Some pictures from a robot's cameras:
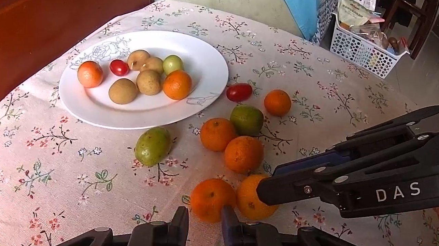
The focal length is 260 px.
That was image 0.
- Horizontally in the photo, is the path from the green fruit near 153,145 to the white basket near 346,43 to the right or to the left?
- right
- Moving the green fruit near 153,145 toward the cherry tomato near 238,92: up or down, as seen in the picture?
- up
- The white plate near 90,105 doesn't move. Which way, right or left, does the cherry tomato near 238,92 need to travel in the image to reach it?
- left
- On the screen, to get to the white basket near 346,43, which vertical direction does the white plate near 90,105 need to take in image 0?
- up
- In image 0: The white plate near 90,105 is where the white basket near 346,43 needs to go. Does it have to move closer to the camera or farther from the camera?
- closer
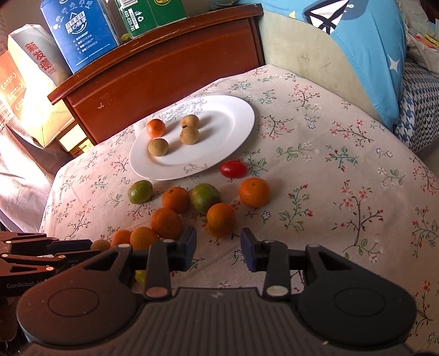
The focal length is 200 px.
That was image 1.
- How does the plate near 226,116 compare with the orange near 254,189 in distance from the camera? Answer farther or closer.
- farther
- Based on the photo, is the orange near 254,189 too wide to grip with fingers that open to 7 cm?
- no
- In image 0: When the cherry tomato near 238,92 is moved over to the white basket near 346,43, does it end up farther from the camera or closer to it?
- farther
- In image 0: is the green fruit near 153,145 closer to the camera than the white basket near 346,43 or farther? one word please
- closer
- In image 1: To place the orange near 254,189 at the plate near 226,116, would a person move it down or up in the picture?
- up
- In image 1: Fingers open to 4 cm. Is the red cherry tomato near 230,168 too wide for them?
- no
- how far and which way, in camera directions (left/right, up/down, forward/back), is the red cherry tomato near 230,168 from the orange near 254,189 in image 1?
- 1.9 cm left, 2.2 cm up, 3.7 cm forward
